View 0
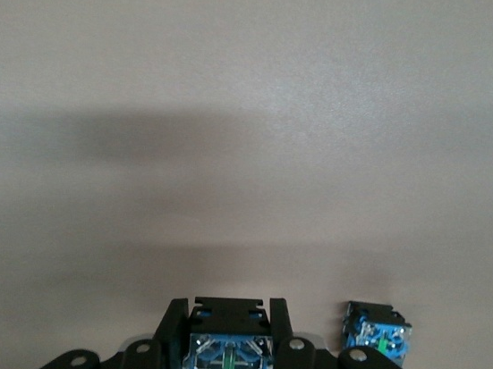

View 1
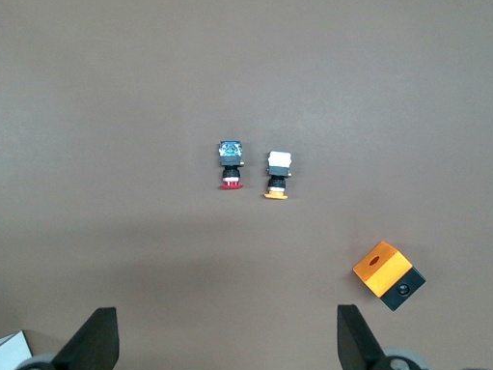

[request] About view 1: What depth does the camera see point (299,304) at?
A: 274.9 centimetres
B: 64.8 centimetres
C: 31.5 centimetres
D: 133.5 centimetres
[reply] B
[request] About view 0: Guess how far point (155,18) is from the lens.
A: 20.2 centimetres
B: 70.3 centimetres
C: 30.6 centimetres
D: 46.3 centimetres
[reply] A
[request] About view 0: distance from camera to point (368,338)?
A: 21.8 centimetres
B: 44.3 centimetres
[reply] A
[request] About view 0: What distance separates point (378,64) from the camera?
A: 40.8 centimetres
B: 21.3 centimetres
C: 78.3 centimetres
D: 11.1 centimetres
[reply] B
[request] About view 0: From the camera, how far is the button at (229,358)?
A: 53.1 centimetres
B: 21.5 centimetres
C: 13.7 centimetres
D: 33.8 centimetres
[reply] C
